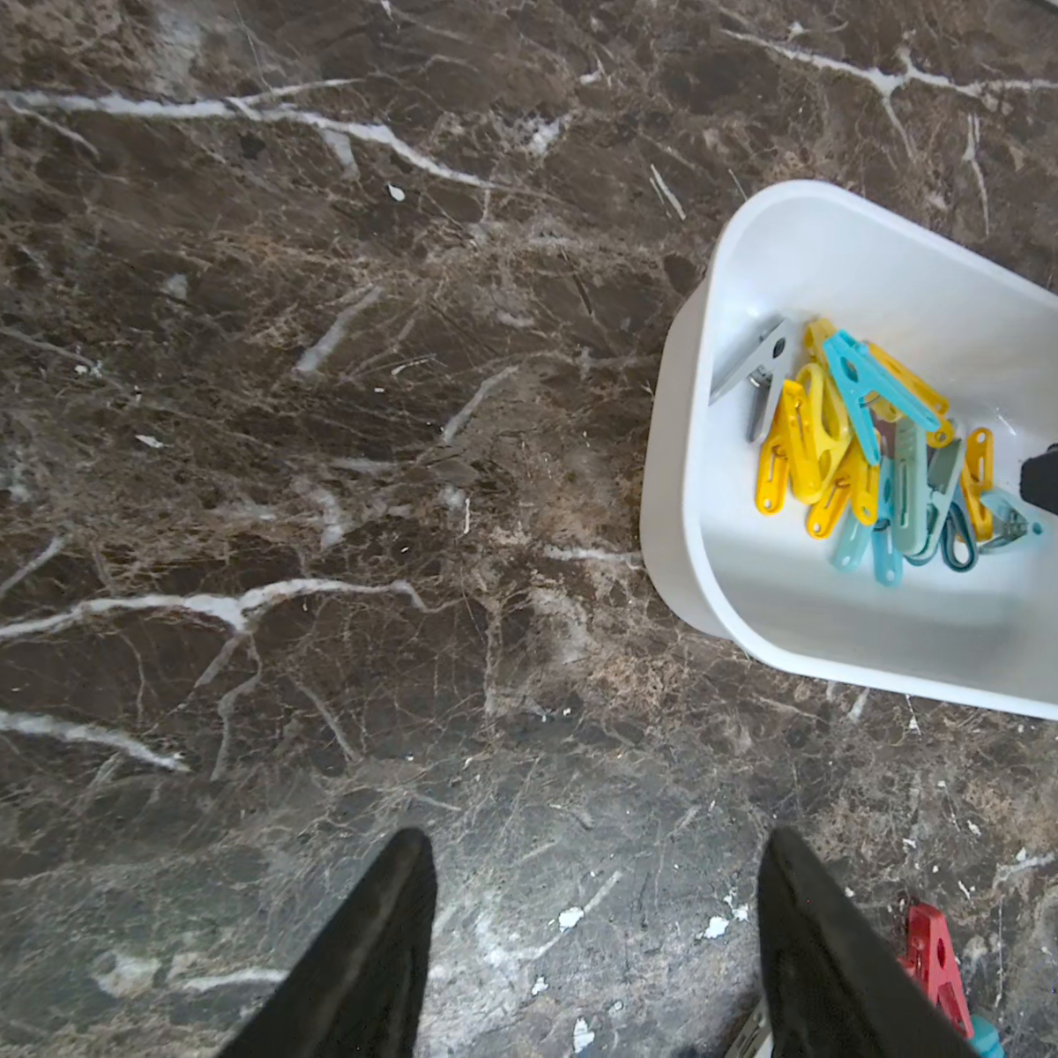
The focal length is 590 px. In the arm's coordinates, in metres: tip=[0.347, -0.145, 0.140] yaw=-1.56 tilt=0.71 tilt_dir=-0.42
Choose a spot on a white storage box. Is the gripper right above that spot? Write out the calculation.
White storage box: at (1045, 633)
Going straight down, the gripper lands at: (472, 734)
Error right in the picture ≈ 0.280 m
Error up in the picture ≈ 0.034 m
Picture right, in the arm's axes = (cos(yaw), sin(yaw)) = (cos(-1.56), sin(-1.56)) = (0.011, -1.000)
Picture up, in the arm's axes = (-sin(yaw), cos(yaw)) = (1.000, 0.011)
Move = error right · picture right + error up · picture up = 0.280 · (0.011, -1.000) + 0.034 · (1.000, 0.011) = (0.037, -0.280) m
New position = tip + move = (0.347, -0.145) + (0.037, -0.280) = (0.384, -0.425) m
Distance to move = √(0.037² + (-0.280)²) = 0.282 m
Lined up (within 0.02 m)? 0.282 ≥ 0.02, so no
